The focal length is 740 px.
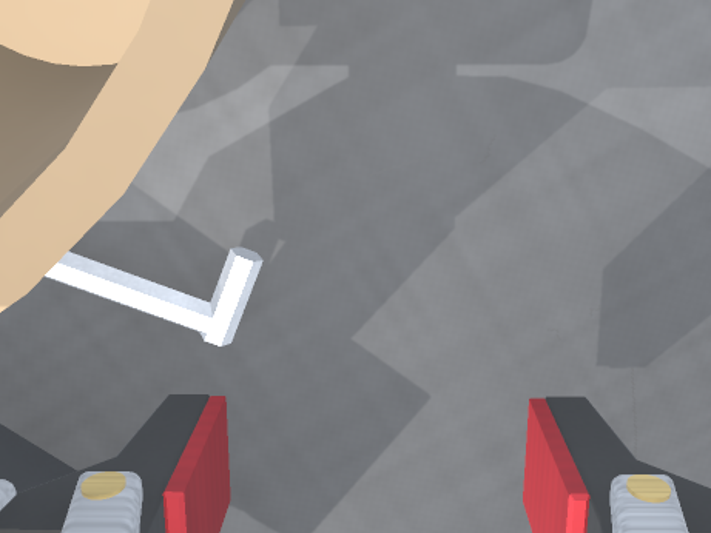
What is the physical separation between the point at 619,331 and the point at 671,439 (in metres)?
0.023

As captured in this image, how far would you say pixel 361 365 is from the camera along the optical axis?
122mm

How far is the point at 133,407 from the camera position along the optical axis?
124 mm

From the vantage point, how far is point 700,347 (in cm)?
12.0

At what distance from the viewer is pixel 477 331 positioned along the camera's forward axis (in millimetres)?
120

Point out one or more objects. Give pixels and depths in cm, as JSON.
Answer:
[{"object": "hex key", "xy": [168, 301], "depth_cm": 11.4}]

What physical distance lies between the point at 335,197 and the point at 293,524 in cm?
5.8

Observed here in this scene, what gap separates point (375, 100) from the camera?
0.354 feet

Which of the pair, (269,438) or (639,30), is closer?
(639,30)

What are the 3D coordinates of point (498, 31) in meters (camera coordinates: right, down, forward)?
(0.021, -0.034, 0.105)

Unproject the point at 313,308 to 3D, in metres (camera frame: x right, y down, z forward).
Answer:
(-0.007, 0.007, 0.118)

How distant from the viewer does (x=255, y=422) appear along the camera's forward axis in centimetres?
12.5

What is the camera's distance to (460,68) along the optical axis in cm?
10.6

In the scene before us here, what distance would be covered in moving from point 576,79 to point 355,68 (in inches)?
1.28

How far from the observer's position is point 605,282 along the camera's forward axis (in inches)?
4.59
